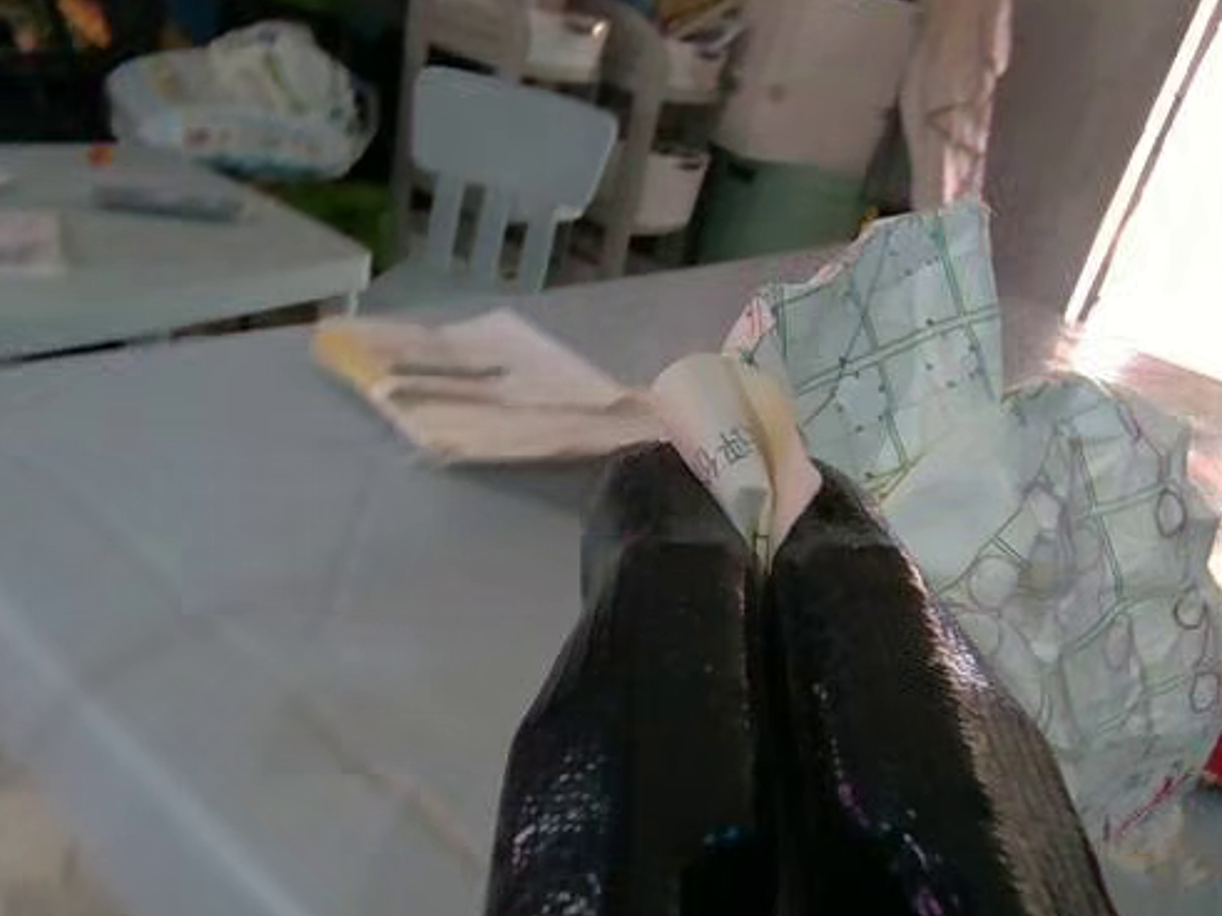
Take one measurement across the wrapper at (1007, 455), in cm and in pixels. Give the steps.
Physical span ≈ 8.5 cm
Edge pixels: (852, 247), (1216, 736)
Apparent span = √((1216 − 852)² + (736 − 247)²) = 610 px
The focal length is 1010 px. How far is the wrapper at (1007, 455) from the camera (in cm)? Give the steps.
Depth = focal length × physical span ÷ apparent span = 1010 × 8.5 ÷ 610 = 14.1 cm
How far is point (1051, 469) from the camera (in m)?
0.135
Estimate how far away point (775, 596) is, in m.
0.074
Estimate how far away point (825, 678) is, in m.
0.064
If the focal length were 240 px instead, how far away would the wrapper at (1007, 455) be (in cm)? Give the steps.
Depth = focal length × physical span ÷ apparent span = 240 × 8.5 ÷ 610 = 3.3 cm
